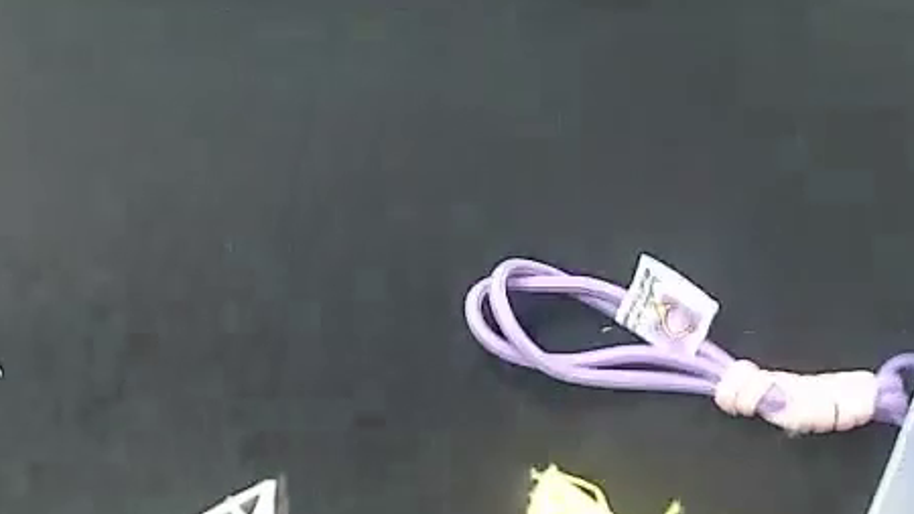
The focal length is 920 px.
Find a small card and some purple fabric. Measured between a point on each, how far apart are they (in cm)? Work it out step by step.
Small card: pixel (667, 309), depth ≈ 31.6 cm
Purple fabric: pixel (640, 366), depth ≈ 31.6 cm
Gap across the image ≈ 2.1 cm
Depth gap = 31.6 - 31.6 = 0.0 cm
Total distance = √(gap across the image² + depth gap²) = √(2.1² + 0.0²) = 2.1 cm
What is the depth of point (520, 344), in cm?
31.0
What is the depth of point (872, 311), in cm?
32.3
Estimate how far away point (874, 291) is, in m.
0.328
